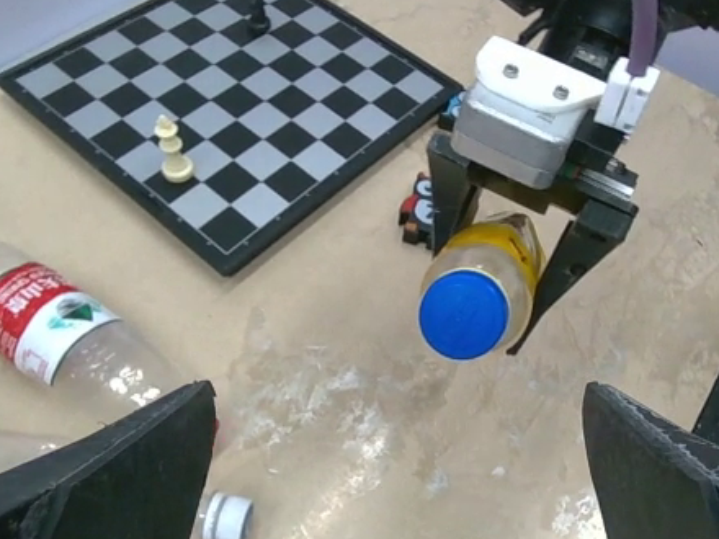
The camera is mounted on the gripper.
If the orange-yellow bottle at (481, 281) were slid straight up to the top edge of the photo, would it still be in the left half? No.
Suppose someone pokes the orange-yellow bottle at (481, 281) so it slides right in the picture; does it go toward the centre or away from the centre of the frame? Away from the centre.
